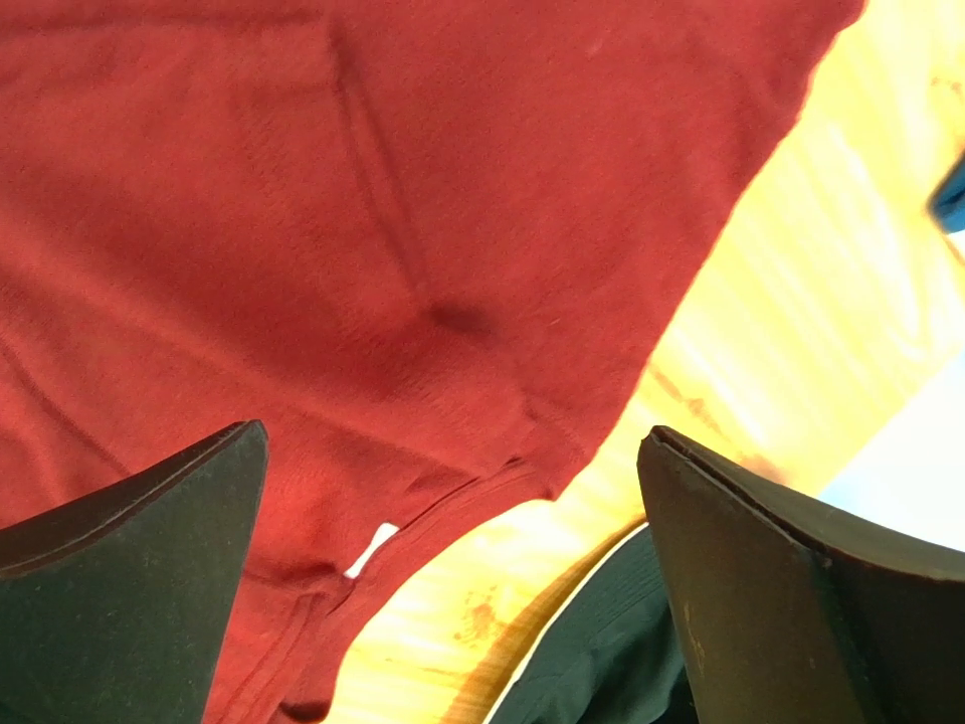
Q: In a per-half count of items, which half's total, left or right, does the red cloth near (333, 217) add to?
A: left
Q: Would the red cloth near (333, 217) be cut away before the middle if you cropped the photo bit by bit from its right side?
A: no
